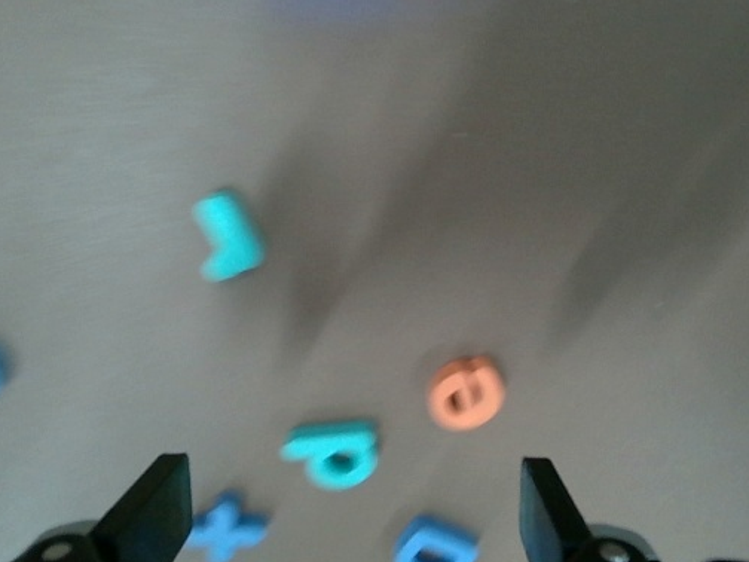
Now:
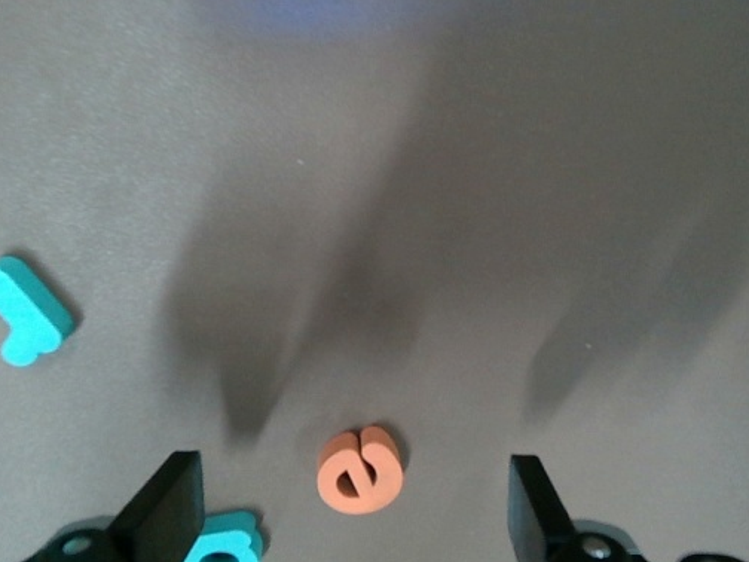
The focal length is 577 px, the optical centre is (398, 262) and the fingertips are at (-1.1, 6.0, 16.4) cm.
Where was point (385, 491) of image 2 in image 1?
[486, 409]
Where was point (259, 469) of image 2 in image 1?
[382, 384]
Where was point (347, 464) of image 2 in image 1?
[458, 385]
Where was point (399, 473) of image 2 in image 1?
[500, 394]
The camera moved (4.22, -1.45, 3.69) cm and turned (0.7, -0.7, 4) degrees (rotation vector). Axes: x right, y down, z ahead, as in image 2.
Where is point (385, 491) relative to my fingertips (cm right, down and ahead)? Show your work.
Same point in image 1: (486, 409)
Lens distortion: small
Corrected for the turn = (486, 409) rotated by (-0.7, 0.7, -4) degrees = (504, 410)
Shift in x = 504 - 385 = 119 px
Pixels from centre = 504 - 398 = 106 px
Depth = (focal length * move right - pixels from centre * move ahead) / shift = (577 * 4.22 - 106 * 3.69) / 119 = (2434.94 - 391.14) / 119 = 2043.8 / 119 = 17.2 cm
Right of the camera = (x - centre x) * depth / focal length = (385 - 398) * 17.2 / 577 = -0.4 cm
Down from the camera = (y - centre y) * depth / focal length = (491 - 262) * 17.2 / 577 = 6.8 cm
Offset = (right, down, depth) - fingertips = (-0.4, 6.8, 17.2) - (-1.1, 6.0, 16.4) = (0.7, 0.8, 0.8) cm
Would the fingertips close on that exact spot? maybe
